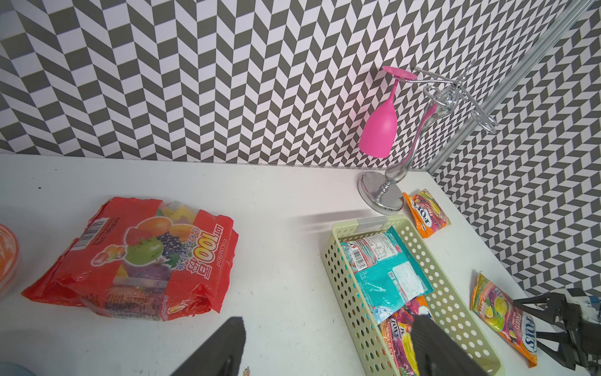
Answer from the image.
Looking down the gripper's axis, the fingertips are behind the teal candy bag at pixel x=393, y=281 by 8.5 inches.
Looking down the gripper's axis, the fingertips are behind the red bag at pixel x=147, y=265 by 5.3 inches.
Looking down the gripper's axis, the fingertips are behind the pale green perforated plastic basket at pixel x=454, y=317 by 7.9 inches.
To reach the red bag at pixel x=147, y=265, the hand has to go left.
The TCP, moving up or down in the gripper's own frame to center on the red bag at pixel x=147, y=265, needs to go 3.8 inches down.
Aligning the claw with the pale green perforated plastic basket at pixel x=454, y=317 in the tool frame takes 10.3 inches to the right and 11.1 inches down.
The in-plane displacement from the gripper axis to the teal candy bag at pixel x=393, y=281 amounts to 5.5 inches to the right and 8.1 inches down.
